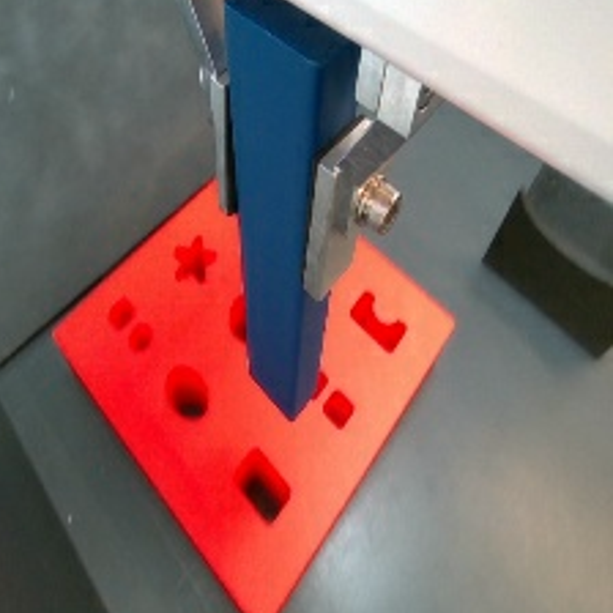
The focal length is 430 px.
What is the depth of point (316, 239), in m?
0.13
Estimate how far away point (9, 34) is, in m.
0.36
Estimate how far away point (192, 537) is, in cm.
27.5
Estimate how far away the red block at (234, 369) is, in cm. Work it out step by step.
Real span ≈ 22.8 cm
Endpoints: (119, 268), (360, 479)
Apparent span = √((360 - 119)² + (479 - 268)²) = 320 px
Depth = focal length × real span / apparent span = 430 × 22.8 / 320 = 30.6 cm
